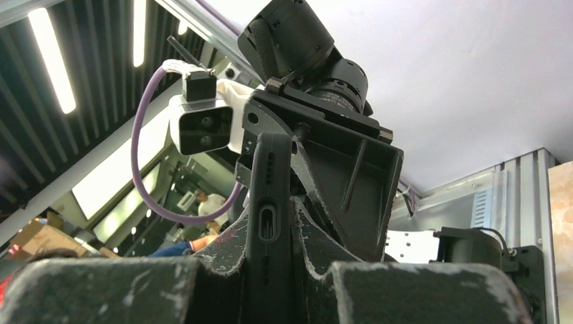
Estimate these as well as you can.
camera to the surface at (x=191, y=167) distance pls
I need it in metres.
About 4.87 m

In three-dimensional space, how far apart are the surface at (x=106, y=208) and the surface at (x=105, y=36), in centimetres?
About 249 cm

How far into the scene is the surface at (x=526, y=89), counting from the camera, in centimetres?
About 48 cm

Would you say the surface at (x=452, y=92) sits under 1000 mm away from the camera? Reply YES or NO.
YES

